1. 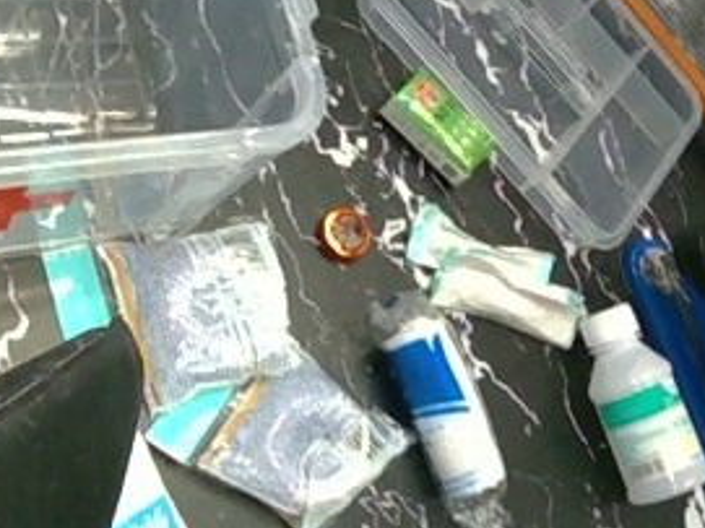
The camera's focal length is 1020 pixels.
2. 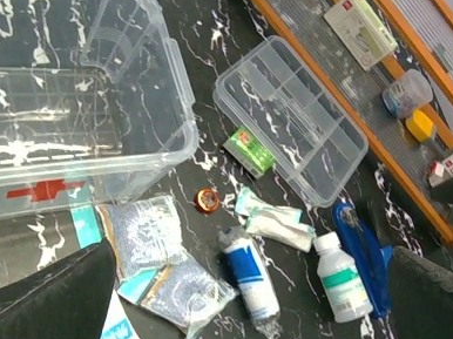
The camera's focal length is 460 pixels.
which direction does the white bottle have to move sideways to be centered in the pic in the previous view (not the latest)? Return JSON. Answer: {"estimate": "left"}
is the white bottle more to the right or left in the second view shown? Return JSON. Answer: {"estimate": "right"}
